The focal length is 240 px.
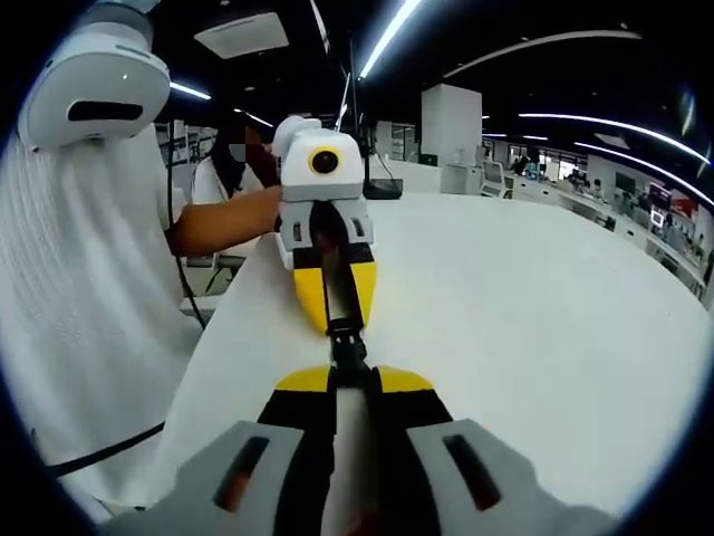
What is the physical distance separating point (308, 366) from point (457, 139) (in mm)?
5004

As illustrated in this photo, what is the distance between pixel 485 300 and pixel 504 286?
45 mm

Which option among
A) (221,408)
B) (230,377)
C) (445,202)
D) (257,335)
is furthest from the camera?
(445,202)

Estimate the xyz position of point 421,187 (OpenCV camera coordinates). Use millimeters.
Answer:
(611, -755, 2055)

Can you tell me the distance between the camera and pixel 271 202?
12.46 inches

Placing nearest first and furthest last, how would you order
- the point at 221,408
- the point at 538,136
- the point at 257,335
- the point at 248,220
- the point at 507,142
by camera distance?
the point at 221,408 → the point at 257,335 → the point at 248,220 → the point at 538,136 → the point at 507,142

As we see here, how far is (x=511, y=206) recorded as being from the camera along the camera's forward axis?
24.15 inches

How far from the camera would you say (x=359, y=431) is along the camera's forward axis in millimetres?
98

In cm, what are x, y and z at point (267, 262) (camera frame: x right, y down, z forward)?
(-10.5, -0.6, 26.6)

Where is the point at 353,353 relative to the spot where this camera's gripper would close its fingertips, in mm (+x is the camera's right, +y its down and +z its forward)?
(-13, -3, 10)

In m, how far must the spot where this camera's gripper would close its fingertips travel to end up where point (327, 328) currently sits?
0.047

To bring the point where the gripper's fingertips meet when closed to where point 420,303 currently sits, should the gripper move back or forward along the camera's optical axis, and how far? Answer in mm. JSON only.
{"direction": "forward", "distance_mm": 70}

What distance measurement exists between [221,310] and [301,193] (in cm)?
12.2

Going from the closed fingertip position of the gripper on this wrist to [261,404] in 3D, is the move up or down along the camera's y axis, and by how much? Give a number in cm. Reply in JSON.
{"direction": "down", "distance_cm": 2.0}

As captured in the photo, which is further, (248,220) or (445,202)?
(445,202)

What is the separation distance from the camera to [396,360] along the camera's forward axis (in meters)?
0.142

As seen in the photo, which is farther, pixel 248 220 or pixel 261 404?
pixel 248 220

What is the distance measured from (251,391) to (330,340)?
65 millimetres

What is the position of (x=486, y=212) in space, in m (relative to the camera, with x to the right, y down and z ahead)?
(0.324, -0.136, 0.507)

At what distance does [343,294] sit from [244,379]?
0.363 feet

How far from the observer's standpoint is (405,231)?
36.3 cm

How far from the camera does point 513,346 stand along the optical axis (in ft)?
0.467

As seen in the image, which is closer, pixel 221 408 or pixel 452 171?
pixel 221 408

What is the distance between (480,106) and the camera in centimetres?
352.9

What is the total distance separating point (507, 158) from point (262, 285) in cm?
623.1

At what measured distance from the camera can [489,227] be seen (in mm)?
401

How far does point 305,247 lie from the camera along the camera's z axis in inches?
6.77
